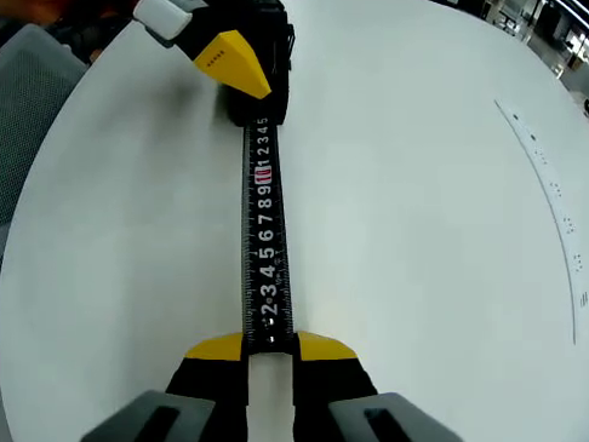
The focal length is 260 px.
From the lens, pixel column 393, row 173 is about 171 millimeters away.
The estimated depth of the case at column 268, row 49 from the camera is 133 millimeters.
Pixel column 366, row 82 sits 213 millimeters from the camera.
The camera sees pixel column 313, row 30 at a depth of 260 millimeters.
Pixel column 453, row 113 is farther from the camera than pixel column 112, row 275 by 68 millimeters.
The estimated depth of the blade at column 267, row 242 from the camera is 127 millimeters.
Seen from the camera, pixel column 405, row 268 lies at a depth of 145 millimeters.
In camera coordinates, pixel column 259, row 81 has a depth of 129 millimeters.
